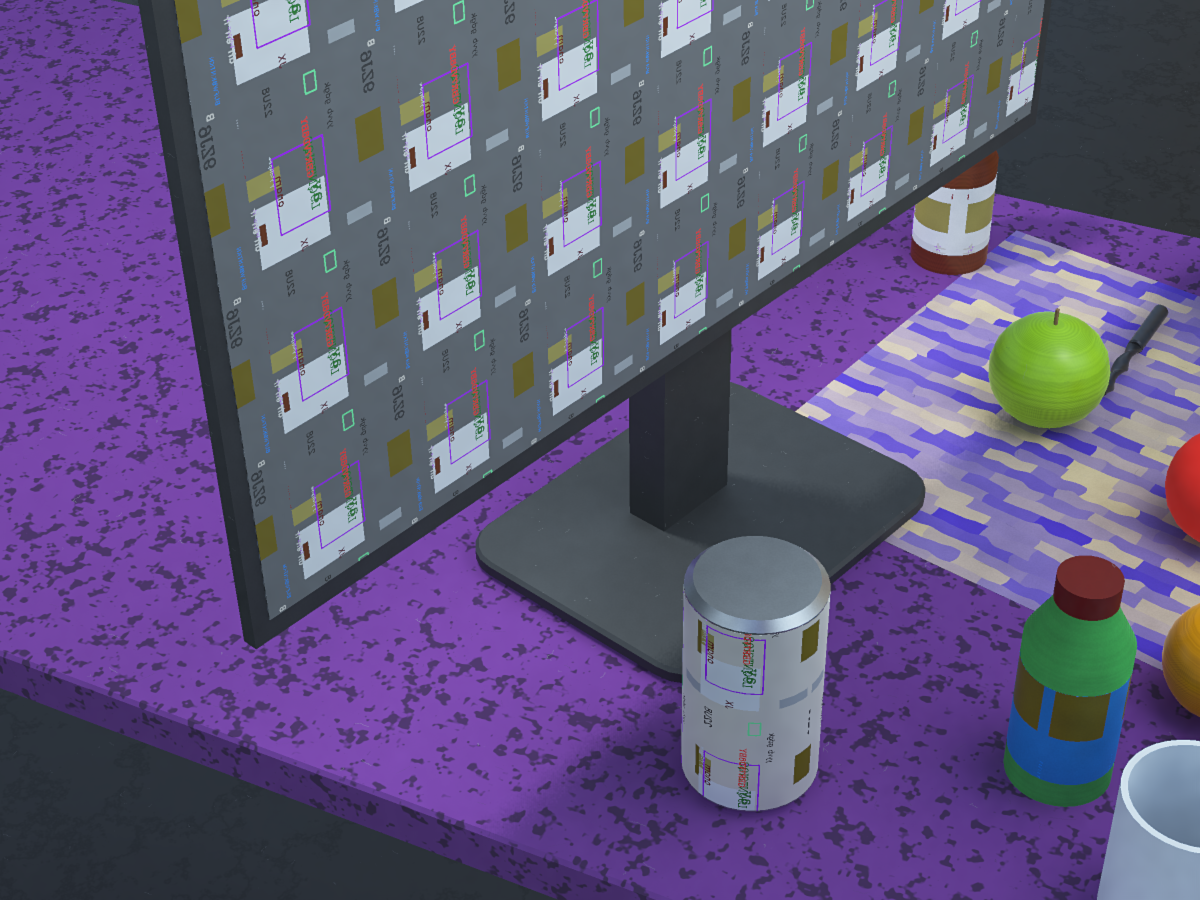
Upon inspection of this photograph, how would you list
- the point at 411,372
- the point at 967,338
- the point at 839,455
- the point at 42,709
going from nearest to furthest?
the point at 411,372, the point at 839,455, the point at 967,338, the point at 42,709

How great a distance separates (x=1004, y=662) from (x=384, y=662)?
319 mm

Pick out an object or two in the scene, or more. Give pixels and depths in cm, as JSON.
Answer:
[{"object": "monitor", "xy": [546, 271], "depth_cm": 91.5}, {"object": "bottle", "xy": [1071, 687], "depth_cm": 91.2}]

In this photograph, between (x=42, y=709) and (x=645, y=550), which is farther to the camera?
(x=42, y=709)

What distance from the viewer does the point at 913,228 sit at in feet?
4.383

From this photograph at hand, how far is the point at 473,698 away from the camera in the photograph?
102.2 cm

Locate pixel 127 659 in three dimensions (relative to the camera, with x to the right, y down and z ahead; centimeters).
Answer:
(-24.6, 10.9, 104.9)

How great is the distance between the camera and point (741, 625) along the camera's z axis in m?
0.886

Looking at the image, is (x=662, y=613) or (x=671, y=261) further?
(x=662, y=613)

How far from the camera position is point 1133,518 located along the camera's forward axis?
112.8 cm

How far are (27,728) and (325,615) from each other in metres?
1.083

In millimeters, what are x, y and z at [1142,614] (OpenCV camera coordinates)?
(286, 87, 1064)

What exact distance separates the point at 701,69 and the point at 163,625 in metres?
0.409

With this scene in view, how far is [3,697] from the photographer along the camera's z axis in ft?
6.835

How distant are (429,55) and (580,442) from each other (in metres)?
0.424

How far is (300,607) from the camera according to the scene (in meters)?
0.879

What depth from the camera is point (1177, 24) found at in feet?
10.783

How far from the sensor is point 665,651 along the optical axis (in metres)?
1.033
